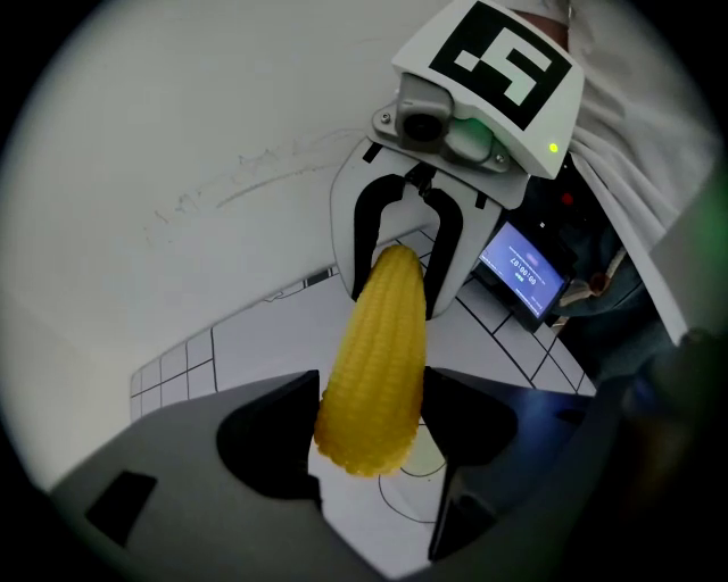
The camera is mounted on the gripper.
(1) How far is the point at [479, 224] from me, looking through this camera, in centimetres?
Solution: Its depth is about 8.5 centimetres.
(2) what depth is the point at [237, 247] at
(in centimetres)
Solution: Its depth is about 14.9 centimetres.
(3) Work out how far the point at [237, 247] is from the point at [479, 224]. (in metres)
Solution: Close to 0.207 metres.
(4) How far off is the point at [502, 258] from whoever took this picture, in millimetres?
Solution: 174 millimetres, roughly.
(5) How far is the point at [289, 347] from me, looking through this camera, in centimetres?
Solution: Depth: 16.8 centimetres.
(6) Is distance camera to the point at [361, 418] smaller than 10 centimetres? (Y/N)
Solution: Y.
